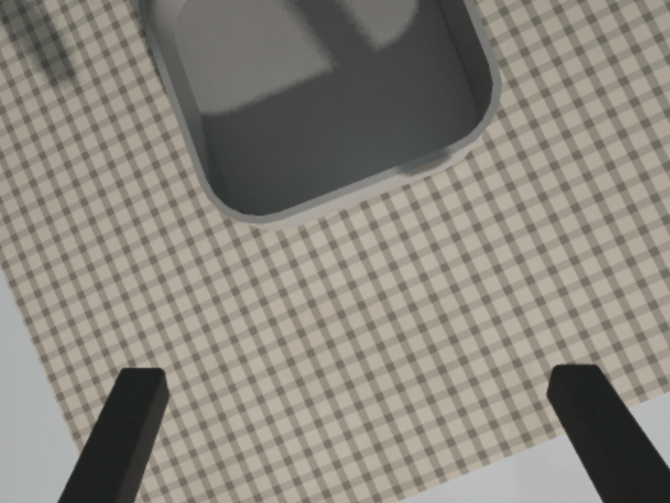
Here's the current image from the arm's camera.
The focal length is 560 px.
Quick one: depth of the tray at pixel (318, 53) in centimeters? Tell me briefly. Estimated at 23 centimetres.
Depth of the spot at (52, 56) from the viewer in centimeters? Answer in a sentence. That's 25 centimetres.
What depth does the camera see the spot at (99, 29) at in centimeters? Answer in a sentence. The spot at (99, 29) sits about 25 centimetres away.
